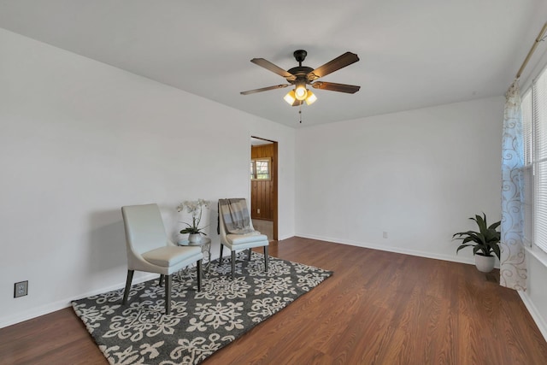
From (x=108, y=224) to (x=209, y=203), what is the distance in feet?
4.46

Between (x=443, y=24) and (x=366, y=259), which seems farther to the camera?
(x=366, y=259)

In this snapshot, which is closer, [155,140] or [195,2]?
[195,2]

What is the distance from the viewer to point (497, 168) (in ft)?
11.5

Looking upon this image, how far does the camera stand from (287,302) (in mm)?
2459

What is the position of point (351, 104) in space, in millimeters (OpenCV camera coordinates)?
(1260, -1254, 3904)

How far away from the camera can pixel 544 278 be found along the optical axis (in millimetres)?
2062

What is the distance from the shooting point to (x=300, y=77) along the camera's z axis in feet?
7.75

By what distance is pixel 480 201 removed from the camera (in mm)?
3629

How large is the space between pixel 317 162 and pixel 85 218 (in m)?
4.10

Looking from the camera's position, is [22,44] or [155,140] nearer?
[22,44]

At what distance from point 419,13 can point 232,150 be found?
3053 mm

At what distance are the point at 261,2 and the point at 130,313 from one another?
111 inches

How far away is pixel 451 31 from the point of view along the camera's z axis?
201 centimetres

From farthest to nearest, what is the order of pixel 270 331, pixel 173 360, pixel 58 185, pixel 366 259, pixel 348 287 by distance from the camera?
pixel 366 259, pixel 348 287, pixel 58 185, pixel 270 331, pixel 173 360

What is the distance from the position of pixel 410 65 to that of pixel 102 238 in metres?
3.81

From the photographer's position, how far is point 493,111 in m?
3.53

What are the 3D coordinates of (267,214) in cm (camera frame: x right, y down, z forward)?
(-17, 96, 733)

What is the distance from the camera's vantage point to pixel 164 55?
2.46 metres

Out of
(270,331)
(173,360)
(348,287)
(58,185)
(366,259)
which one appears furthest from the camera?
(366,259)

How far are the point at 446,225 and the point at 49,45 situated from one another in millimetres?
5528

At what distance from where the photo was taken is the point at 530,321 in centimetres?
216

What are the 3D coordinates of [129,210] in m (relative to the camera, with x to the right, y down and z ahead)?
(-1.51, 0.30, 2.54)
